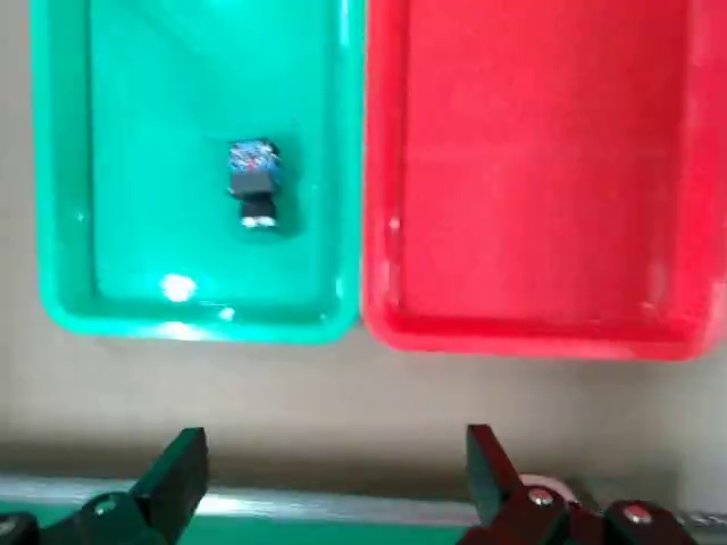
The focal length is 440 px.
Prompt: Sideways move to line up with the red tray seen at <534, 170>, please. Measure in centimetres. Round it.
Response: Right 14 cm

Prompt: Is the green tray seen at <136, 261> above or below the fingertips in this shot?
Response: Above

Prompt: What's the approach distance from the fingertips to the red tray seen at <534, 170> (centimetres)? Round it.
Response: Around 20 cm

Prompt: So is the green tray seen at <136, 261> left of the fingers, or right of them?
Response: Left

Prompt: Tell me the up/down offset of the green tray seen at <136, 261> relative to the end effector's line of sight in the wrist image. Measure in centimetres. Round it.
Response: Up 4 cm

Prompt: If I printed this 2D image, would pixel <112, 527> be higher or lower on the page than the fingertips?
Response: Lower

